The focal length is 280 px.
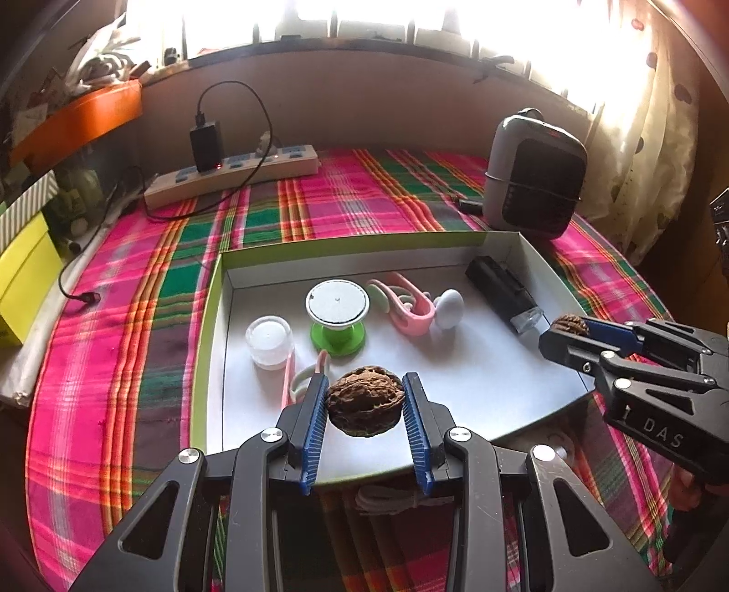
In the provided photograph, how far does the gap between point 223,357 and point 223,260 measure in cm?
6.5

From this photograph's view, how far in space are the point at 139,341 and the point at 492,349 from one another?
0.25m

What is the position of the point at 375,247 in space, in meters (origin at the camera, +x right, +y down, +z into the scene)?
(0.008, -0.044, 0.195)

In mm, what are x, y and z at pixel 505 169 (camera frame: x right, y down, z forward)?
(138, -137, 223)

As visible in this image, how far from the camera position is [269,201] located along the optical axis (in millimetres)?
289

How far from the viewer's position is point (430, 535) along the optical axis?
9.9 centimetres

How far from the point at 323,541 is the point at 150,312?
0.651 ft

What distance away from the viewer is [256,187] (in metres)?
0.32

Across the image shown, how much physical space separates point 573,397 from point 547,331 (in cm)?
6.2

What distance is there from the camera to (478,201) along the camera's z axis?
327 mm

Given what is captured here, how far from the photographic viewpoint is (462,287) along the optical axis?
20.8 cm

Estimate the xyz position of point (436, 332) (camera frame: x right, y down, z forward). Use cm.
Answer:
(4.7, 1.5, 17.8)

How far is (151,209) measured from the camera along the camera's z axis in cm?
28.8

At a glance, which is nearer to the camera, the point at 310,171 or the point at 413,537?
the point at 413,537

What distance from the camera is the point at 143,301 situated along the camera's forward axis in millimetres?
179

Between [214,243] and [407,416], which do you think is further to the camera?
[214,243]

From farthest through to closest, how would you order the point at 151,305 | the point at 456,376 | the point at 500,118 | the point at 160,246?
the point at 500,118
the point at 160,246
the point at 151,305
the point at 456,376

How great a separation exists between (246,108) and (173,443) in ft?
1.64

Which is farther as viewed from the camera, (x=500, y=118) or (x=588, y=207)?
(x=588, y=207)

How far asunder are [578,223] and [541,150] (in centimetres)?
23.3

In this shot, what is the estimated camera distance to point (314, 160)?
33.3 centimetres

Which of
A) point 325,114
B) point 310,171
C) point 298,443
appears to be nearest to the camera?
point 298,443

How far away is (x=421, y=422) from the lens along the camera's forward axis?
8.6cm
